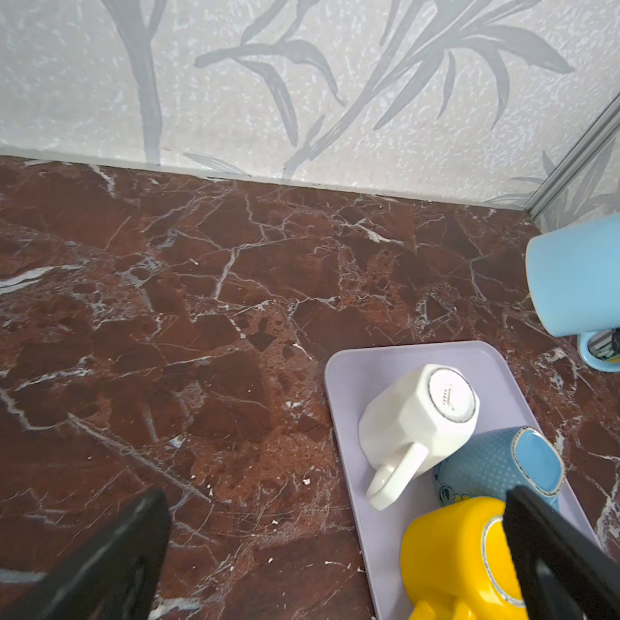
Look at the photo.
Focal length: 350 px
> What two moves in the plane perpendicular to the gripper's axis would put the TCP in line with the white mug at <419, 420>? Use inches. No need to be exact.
3 inches to the right; 5 inches down
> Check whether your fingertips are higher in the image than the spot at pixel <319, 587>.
yes
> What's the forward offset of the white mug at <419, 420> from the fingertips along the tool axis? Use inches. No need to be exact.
6 inches
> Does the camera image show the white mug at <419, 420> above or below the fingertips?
above
